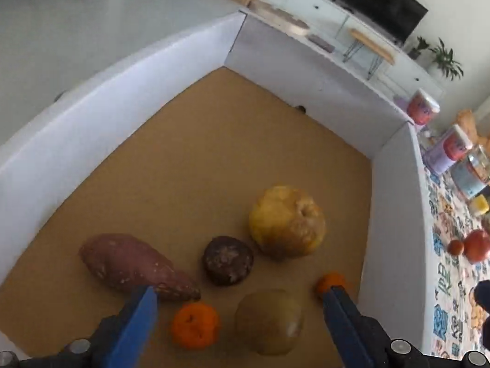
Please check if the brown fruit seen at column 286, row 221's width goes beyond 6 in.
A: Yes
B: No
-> B
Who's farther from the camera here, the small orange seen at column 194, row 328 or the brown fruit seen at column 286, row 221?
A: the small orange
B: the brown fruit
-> B
